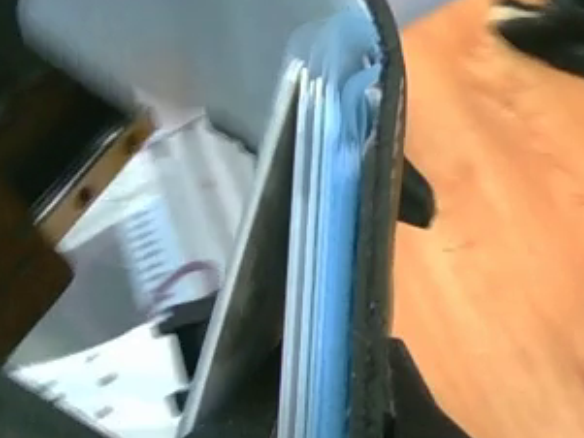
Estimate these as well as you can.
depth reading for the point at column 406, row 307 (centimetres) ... 58
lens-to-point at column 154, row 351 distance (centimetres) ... 47
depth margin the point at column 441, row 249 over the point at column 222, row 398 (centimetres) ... 48
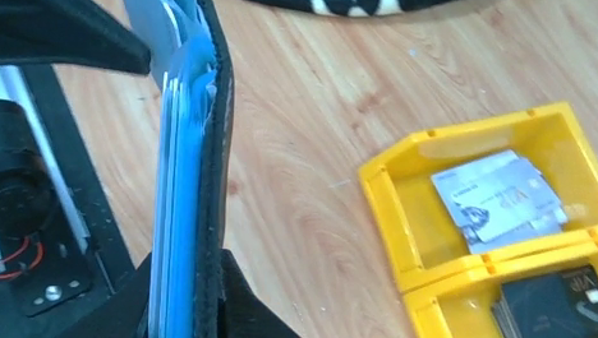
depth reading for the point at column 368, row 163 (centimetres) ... 51
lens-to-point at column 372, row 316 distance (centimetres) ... 50
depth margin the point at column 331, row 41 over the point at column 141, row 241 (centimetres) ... 11
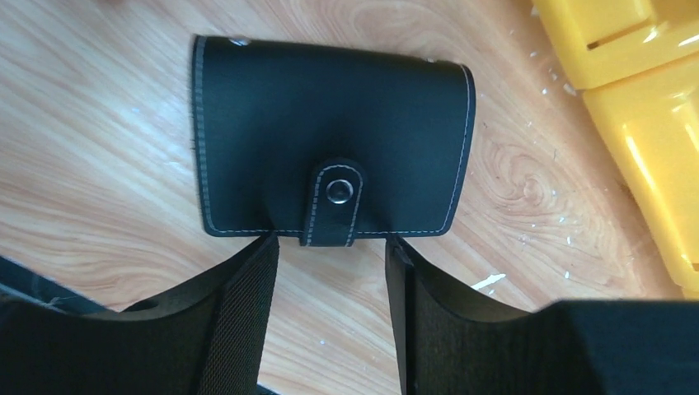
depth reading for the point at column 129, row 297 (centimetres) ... 16
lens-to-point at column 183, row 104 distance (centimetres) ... 14
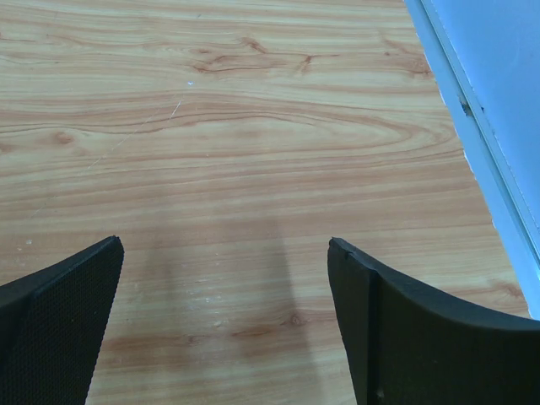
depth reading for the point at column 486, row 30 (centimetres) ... 35
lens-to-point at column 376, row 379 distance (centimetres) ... 10
